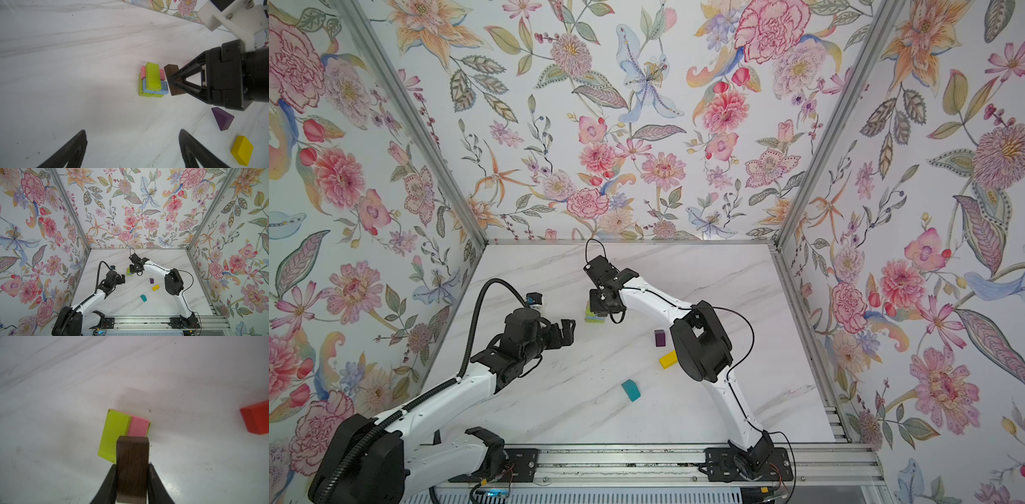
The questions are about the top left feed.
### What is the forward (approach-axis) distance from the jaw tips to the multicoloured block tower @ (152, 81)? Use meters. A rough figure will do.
0.12 m.

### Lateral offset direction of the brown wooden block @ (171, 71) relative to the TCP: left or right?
Right.

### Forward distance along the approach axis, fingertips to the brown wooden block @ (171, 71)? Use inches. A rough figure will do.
5 in.

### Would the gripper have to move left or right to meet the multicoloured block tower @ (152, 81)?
Right.

